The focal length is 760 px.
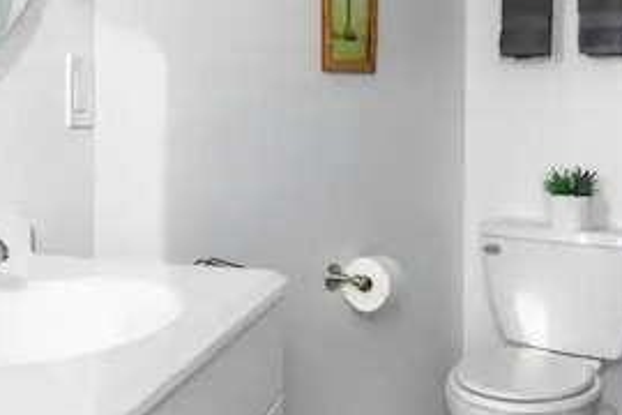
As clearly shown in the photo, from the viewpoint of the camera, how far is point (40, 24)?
3.90ft

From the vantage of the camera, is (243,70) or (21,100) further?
(243,70)

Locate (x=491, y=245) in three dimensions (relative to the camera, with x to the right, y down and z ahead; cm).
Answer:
(49, 10, 223)

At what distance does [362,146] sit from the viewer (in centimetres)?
203

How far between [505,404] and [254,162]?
77 centimetres

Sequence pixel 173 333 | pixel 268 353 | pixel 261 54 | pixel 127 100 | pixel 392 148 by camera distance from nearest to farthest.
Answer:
1. pixel 173 333
2. pixel 268 353
3. pixel 127 100
4. pixel 261 54
5. pixel 392 148

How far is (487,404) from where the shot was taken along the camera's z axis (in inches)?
71.4

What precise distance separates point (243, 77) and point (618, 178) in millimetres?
1276

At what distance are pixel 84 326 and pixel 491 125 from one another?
1.78 metres

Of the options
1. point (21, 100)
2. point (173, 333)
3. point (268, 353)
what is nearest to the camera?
point (173, 333)

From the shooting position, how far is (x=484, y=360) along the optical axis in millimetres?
2053

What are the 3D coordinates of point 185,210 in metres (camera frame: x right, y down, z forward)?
(-0.25, 0.01, 1.48)

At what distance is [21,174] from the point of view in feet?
3.86

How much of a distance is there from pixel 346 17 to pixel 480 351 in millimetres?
944

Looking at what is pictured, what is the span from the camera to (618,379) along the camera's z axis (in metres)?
2.39

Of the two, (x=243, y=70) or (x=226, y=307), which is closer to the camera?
(x=226, y=307)

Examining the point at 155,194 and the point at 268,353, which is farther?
the point at 155,194

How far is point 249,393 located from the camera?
0.91 meters

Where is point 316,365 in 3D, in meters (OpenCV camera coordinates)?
(0.00, 0.37, 1.89)

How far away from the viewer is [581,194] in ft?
7.29

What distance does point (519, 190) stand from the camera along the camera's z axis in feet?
8.12

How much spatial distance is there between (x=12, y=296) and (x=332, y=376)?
1116 mm

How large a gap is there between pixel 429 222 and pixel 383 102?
45cm
